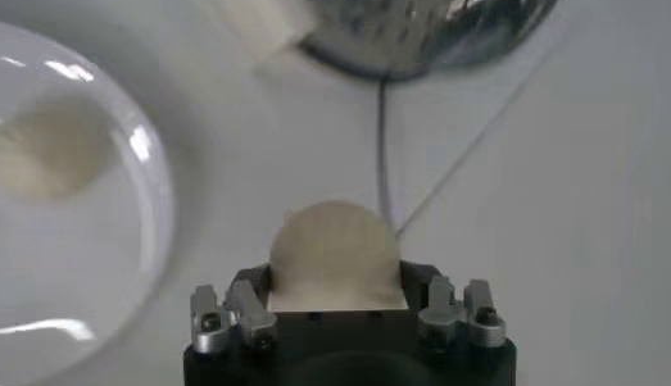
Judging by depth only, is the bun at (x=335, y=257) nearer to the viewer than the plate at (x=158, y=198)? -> Yes
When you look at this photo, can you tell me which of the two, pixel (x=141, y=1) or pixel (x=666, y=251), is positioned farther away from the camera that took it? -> That's pixel (x=666, y=251).
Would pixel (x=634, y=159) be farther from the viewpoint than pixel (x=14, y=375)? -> Yes
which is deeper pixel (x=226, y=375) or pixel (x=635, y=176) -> Pixel (x=635, y=176) is deeper.
